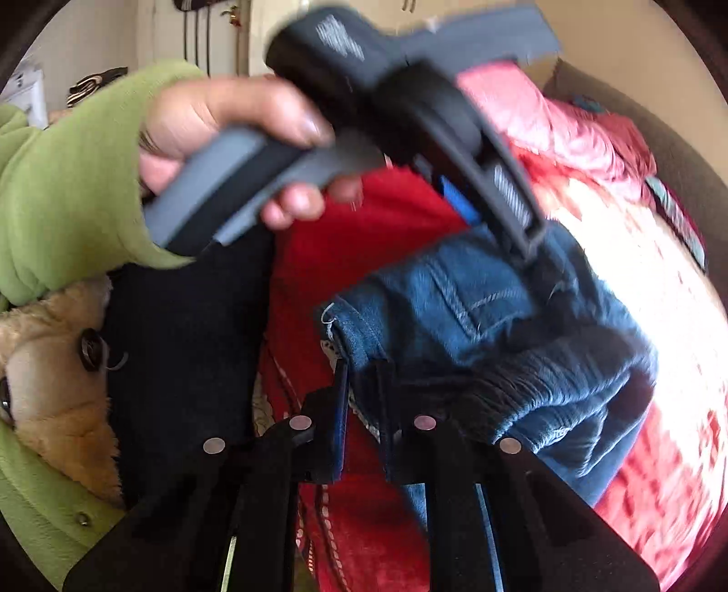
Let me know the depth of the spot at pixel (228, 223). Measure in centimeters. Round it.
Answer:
11 cm
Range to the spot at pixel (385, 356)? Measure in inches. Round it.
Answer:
5 in
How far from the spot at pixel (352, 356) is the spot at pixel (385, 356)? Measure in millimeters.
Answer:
16 mm
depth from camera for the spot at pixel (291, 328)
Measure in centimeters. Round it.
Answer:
19 cm
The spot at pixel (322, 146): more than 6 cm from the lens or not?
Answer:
Yes
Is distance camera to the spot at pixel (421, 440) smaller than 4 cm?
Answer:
No
